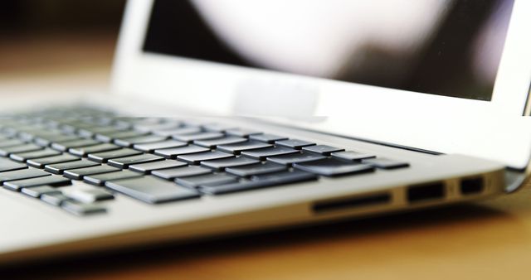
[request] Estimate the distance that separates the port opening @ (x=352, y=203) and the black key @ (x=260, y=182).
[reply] 26 mm
